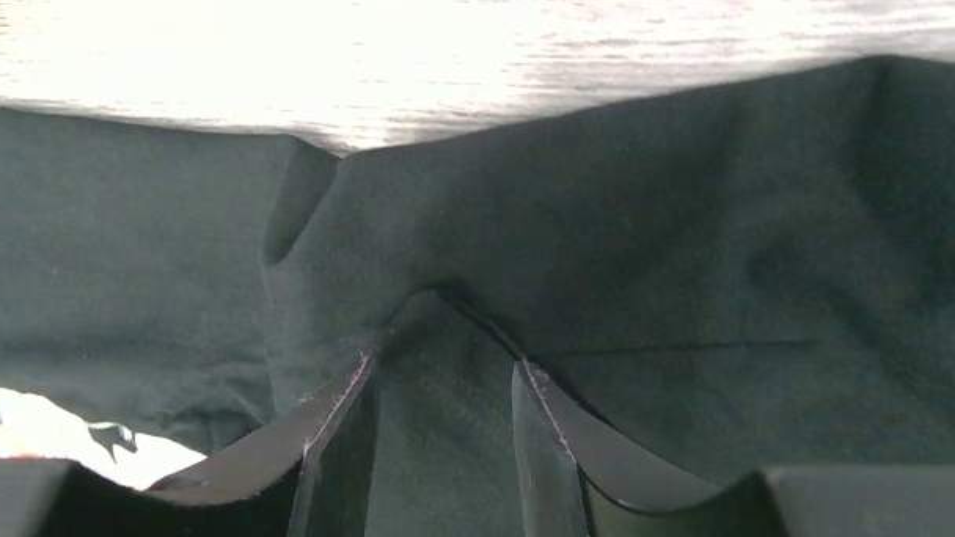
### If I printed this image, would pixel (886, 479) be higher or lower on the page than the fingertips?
lower

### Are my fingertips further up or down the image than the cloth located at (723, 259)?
down

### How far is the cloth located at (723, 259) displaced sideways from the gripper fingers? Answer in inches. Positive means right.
+2.4

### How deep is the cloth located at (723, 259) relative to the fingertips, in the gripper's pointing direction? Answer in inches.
0.3

